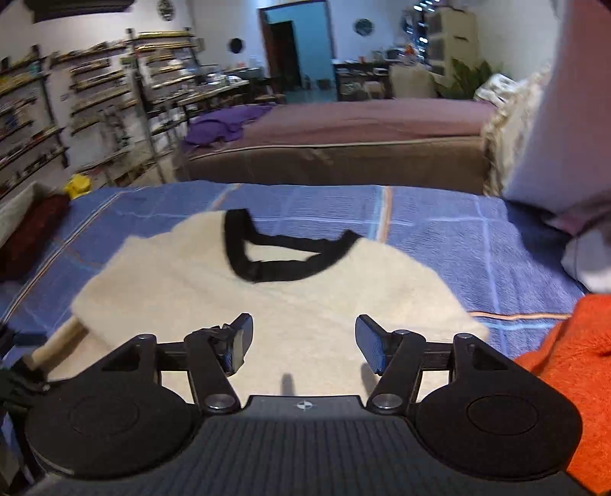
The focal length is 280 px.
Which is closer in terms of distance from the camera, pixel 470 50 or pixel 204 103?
pixel 470 50

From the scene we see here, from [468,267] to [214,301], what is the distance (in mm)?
298

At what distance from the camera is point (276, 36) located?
393.8 centimetres

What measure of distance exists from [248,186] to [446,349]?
53.7cm

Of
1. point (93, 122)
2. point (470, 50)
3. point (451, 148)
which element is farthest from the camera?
point (93, 122)

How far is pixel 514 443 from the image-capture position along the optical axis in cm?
3.5

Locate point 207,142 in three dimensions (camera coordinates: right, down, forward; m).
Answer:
(-0.380, -0.407, 0.966)

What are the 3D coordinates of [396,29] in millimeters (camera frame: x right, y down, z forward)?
(1446, -3690, 3538)

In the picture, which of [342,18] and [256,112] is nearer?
[256,112]

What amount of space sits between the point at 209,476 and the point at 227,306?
27.5 centimetres

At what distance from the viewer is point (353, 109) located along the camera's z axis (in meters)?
1.074

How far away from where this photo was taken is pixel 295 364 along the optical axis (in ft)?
0.776

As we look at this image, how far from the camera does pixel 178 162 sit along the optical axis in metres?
1.024

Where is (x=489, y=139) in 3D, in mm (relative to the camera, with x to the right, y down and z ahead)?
(586, -366, 747)

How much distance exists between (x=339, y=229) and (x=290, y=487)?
37.6 cm

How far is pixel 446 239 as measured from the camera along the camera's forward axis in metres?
0.345

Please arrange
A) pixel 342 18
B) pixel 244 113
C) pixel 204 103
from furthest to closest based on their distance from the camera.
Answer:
pixel 342 18
pixel 204 103
pixel 244 113

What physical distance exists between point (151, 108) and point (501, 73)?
152.77 inches

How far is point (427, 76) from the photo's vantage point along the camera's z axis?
5.792 ft

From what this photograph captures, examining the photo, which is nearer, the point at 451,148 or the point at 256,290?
the point at 256,290

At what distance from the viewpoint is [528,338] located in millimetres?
220

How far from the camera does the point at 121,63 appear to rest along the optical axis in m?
2.377

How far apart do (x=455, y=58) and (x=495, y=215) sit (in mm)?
2267
